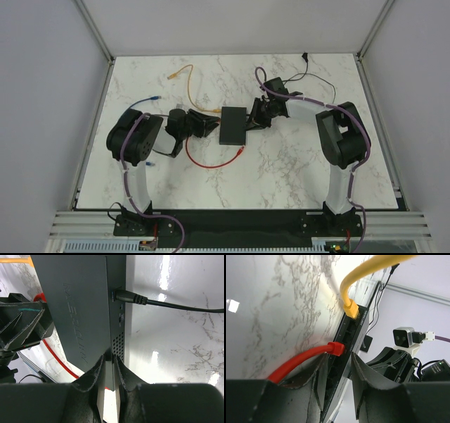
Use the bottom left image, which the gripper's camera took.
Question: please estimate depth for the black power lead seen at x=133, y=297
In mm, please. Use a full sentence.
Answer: The black power lead seen at x=133, y=297 sits 101 mm from the camera.

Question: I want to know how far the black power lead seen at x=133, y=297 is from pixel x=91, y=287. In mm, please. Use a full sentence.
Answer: Between the black power lead seen at x=133, y=297 and pixel x=91, y=287, the distance is 35 mm.

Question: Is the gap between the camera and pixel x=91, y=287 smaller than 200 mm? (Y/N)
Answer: Y

